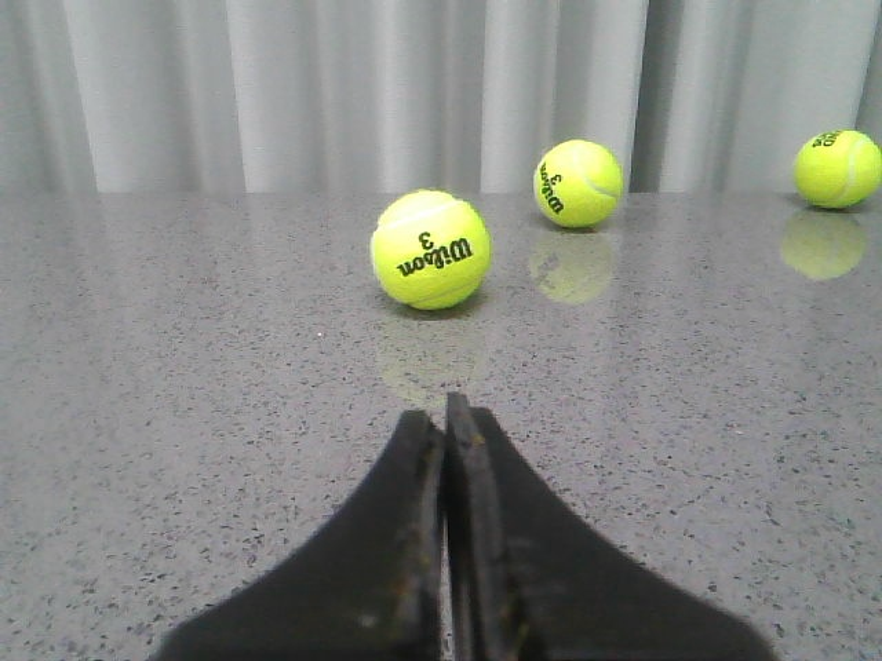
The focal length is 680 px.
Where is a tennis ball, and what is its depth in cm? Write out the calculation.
Position in the image: (430, 248)
Endpoints: (371, 249), (491, 249)
Apparent span = 491 - 371 = 120 px
Actual span ≈ 6.4 cm
Depth = focal length · actual span / apparent span = 680 · 6.4 / 120 = 36.3 cm
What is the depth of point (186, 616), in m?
0.191
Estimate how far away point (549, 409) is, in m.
0.288
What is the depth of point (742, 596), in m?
0.198
